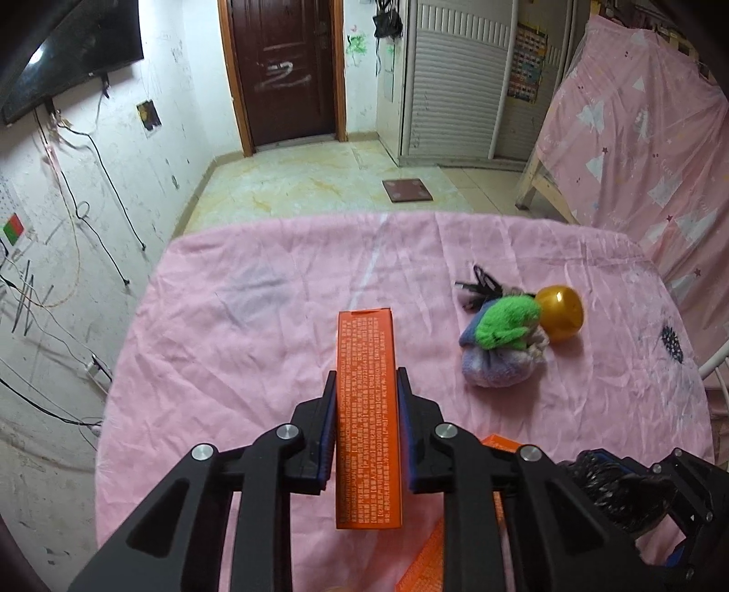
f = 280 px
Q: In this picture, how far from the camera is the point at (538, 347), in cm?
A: Close to 14.6 cm.
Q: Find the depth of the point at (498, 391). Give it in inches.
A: The point at (498, 391) sits about 5.8 in away.
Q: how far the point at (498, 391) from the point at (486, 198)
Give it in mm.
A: My estimate is 1801 mm.
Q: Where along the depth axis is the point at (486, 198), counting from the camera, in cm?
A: Depth: 160.8 cm.
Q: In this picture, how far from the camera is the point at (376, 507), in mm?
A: Looks like 81 mm.
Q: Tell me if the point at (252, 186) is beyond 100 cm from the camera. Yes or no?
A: Yes
